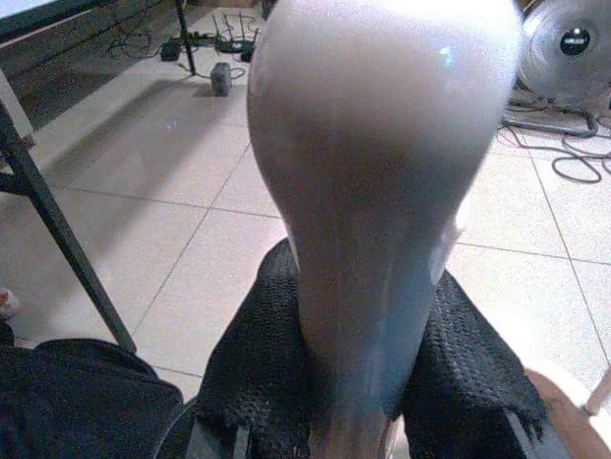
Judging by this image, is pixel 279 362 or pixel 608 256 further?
pixel 608 256

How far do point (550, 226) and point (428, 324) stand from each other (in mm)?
1233

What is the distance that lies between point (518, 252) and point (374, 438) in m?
1.098

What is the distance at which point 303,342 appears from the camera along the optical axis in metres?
0.063

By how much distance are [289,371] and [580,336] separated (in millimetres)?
1020

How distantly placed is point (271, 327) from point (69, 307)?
3.424 ft

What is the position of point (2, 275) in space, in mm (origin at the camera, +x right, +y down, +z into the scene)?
(-765, 116, 1013)

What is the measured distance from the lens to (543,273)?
98.0 cm

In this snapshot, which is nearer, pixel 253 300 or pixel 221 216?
pixel 253 300

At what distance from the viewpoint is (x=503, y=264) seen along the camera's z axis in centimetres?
100.3

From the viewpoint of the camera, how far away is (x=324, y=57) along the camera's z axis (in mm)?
58

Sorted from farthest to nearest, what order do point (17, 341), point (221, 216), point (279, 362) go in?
1. point (221, 216)
2. point (17, 341)
3. point (279, 362)

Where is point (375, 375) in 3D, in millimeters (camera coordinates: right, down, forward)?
(11, 23, 62)

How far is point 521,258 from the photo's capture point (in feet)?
3.333

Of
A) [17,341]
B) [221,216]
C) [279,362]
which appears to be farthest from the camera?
[221,216]

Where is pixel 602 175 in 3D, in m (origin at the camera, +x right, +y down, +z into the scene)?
(0.962, -0.174, 1.270)

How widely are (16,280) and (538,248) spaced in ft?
4.396

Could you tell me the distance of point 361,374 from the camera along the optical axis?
0.061 metres

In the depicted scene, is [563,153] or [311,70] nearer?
[311,70]

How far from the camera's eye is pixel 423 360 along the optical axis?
0.064 metres

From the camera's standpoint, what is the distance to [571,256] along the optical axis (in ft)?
3.345

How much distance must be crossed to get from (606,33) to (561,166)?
46.4 centimetres

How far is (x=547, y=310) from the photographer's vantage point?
0.902m
